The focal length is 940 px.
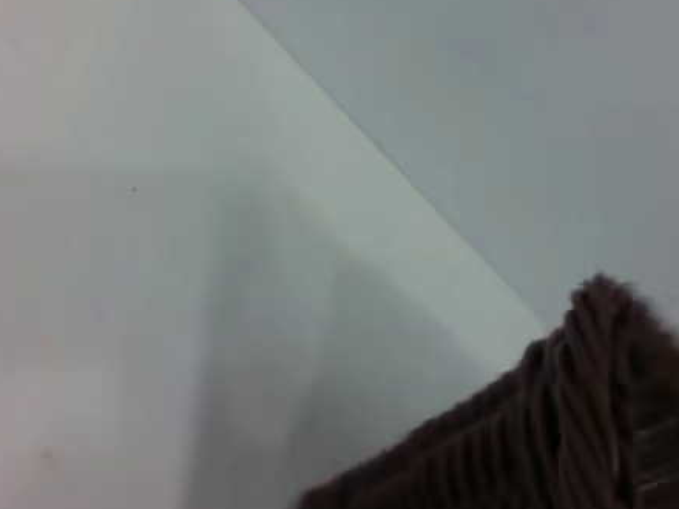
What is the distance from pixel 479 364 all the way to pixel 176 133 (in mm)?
209

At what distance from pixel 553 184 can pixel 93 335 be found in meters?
0.280

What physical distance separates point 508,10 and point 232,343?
7.44 inches

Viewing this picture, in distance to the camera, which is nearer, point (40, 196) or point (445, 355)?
point (40, 196)

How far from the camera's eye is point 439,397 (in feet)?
1.362

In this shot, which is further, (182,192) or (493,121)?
(493,121)

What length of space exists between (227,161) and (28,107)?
0.296ft

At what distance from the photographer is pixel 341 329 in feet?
1.212

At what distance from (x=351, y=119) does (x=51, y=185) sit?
203mm

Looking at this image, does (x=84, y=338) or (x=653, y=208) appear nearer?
(x=84, y=338)

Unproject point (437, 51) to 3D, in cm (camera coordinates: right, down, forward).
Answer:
(4.3, -9.0, 41.2)

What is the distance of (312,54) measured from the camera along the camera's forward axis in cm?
41.7

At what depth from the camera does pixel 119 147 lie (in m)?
0.299

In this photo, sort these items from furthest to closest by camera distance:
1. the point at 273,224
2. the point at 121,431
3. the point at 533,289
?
the point at 533,289
the point at 273,224
the point at 121,431

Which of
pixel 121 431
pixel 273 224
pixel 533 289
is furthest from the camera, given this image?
pixel 533 289

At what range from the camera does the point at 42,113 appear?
0.276 meters

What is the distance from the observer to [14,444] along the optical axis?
22.9 centimetres

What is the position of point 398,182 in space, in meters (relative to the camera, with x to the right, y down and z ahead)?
(0.030, -0.036, 0.466)

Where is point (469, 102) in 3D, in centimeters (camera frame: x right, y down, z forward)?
(6.0, -7.1, 43.4)

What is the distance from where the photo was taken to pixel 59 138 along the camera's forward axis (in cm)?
27.7

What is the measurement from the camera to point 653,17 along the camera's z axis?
0.393m

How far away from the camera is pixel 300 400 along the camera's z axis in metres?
0.329

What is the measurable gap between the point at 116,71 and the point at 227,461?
0.133m
